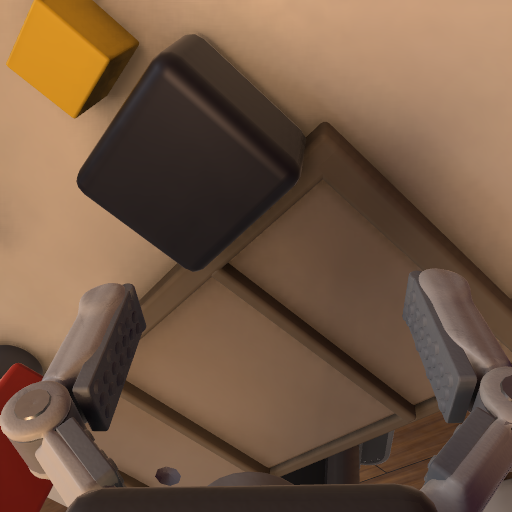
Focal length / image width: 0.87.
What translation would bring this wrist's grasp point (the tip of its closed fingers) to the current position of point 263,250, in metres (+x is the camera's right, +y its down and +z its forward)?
(0.002, -0.016, 0.252)

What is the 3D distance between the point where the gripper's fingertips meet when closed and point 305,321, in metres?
0.300

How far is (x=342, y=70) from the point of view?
11.52 inches

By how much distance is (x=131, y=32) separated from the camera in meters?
0.300

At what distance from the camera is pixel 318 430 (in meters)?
0.511

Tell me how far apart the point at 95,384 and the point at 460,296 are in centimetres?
8.3

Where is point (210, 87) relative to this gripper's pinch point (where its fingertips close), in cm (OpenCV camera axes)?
(-2.9, -10.6, 13.2)

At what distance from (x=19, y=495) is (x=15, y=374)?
35 millimetres

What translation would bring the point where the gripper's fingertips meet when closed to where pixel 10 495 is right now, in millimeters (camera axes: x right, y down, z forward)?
(-71, 55, 4)

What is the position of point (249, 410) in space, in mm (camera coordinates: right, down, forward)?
(-7, 176, 510)

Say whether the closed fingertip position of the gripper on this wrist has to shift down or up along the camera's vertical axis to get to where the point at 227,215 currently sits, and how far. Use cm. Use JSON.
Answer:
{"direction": "up", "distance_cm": 3.7}

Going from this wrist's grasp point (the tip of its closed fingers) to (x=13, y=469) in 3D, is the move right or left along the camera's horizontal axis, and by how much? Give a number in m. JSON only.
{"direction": "left", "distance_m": 0.073}

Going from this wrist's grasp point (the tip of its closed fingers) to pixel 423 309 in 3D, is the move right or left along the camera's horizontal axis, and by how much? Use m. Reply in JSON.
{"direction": "right", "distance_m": 0.035}

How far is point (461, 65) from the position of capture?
0.917 feet

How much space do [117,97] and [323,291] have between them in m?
0.225

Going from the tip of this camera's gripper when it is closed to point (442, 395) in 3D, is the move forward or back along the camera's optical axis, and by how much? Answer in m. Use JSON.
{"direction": "back", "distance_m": 0.027}

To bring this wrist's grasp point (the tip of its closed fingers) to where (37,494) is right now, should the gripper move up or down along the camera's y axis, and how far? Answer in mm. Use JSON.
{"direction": "down", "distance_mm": 57}

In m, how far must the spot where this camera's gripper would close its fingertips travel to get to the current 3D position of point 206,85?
0.172

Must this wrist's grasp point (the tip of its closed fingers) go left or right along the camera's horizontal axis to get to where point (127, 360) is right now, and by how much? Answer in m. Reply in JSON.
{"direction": "left", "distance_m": 0.036}

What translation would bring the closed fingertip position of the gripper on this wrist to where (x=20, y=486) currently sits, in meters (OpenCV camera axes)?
(-0.070, 0.054, 0.006)
